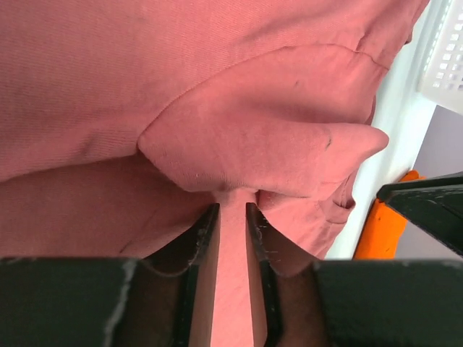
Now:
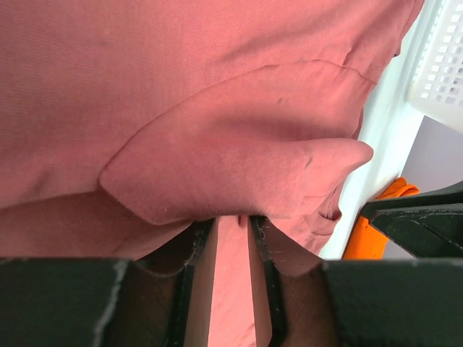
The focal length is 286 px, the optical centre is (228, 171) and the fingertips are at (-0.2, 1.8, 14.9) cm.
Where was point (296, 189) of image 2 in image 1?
[316, 168]
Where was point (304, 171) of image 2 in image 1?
[324, 152]
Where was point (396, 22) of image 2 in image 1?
[407, 7]
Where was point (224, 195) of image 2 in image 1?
[248, 167]
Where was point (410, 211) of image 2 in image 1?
[427, 191]
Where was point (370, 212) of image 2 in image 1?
[385, 194]
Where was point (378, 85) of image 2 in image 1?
[390, 73]
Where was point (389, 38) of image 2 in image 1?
[401, 24]
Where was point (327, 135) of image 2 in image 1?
[342, 120]
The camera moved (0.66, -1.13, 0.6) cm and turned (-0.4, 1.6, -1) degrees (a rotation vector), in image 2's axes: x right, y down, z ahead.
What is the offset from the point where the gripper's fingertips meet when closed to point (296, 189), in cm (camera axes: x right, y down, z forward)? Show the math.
Match in image 1: (316, 168)
Lens distortion: small
With the camera's turn undone = (316, 168) rotated by (0.4, -1.6, 1) degrees = (307, 167)
Parallax in y = 167 - 189 = -22 px
Pixels from centre = 167 - 171 = -4 px
Depth = (focal length * move down - pixels from centre * move ahead) / parallax = (286 * (-1.13) - (-4) * 0.6) / (-22) = (-323.18 - (-2.4)) / (-22) = -320.78 / (-22) = 14.6 cm
Right of the camera = (x - centre x) * depth / focal length = (296 - 228) * 14.6 / 286 = 3.5 cm
Down from the camera = (y - centre y) * depth / focal length = (189 - 171) * 14.6 / 286 = 0.9 cm
Offset = (right, down, depth) - fingertips = (3.5, 0.9, 14.6) - (-0.2, 1.8, 14.9) = (3.7, -0.9, -0.3) cm
Between the fingers? maybe
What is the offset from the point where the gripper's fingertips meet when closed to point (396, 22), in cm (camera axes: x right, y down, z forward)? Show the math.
Match in image 1: (407, 7)
Lens distortion: small
With the camera's turn undone = (407, 7) rotated by (0.4, -1.6, 1) degrees = (400, 10)
Parallax in y = 10 - 22 = -12 px
Pixels from centre = 10 - 171 = -161 px
Depth = (focal length * move down - pixels from centre * move ahead) / parallax = (286 * (-1.13) - (-161) * 0.6) / (-12) = (-323.18 - (-96.6)) / (-12) = -226.58 / (-12) = 18.9 cm
Right of the camera: about 11.4 cm
Down from the camera: about -10.0 cm
Offset = (right, down, depth) - fingertips = (11.4, -10.0, 18.9) - (-0.2, 1.8, 14.9) = (11.6, -11.8, 4.0) cm
Between the fingers? no
